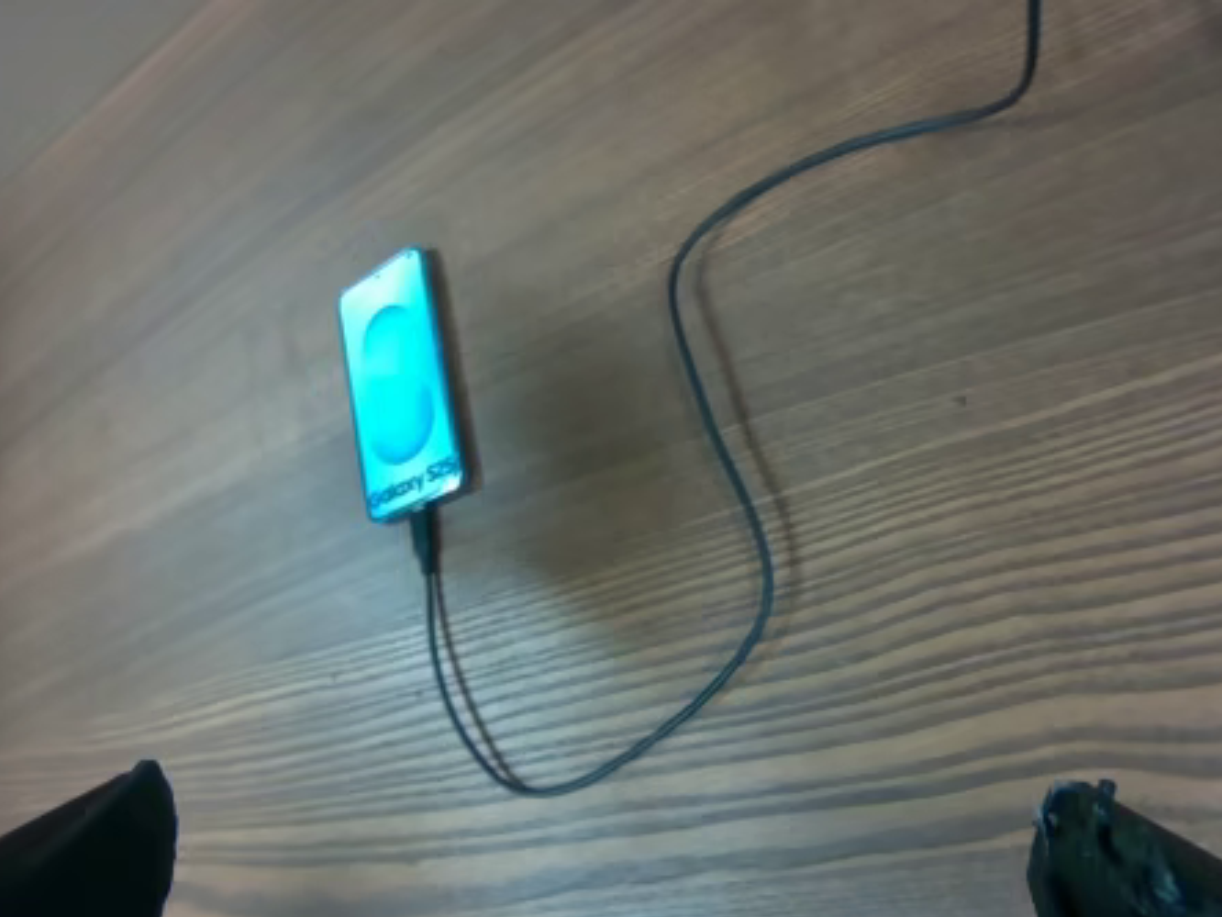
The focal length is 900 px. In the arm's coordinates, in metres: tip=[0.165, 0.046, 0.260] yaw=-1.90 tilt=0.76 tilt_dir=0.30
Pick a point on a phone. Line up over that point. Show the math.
Phone: pixel (397, 373)
Where the gripper would land: (971, 695)
Offset right in the image ≈ -0.289 m
Offset up in the image ≈ 0.165 m
Image right, in the arm's axes = (cos(yaw), sin(yaw)) = (cos(-1.90), sin(-1.90)) = (-0.323, -0.946)
Image up, in the arm's axes = (-sin(yaw), cos(yaw)) = (0.946, -0.323)
Move = offset right × image right + offset up × image up = -0.289 × (-0.323, -0.946) + 0.165 × (0.946, -0.323) = (0.249, 0.220) m
New position = tip + move = (0.165, 0.046) + (0.249, 0.220) = (0.414, 0.266) m
Distance to move = √(0.249² + 0.220²) = 0.332 m
Already lined up (within 0.02 m)? 0.332 ≥ 0.02, so no
